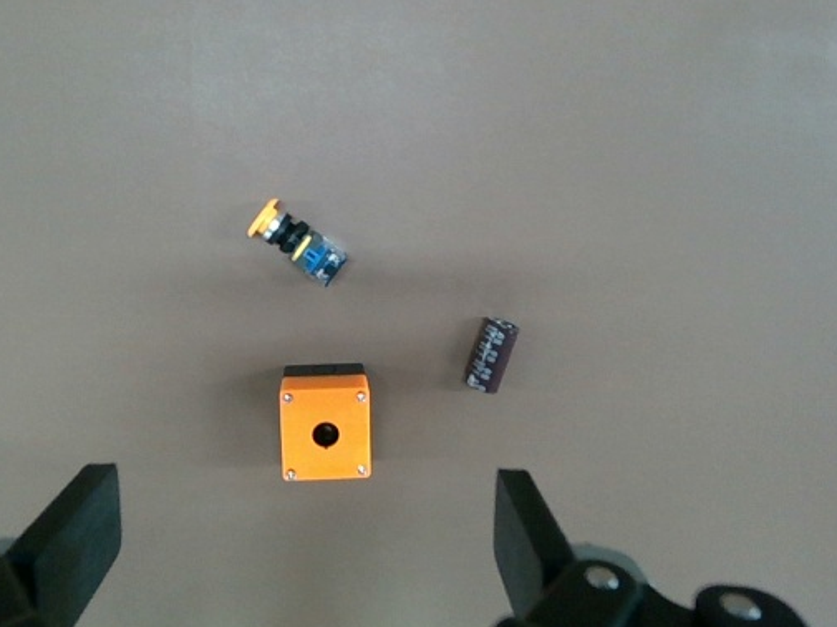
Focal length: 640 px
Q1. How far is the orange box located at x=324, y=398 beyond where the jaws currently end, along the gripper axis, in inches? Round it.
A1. 13 in

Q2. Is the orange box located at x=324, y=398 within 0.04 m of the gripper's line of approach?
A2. no

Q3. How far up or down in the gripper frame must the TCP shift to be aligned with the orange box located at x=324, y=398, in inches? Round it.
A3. down: 4 in

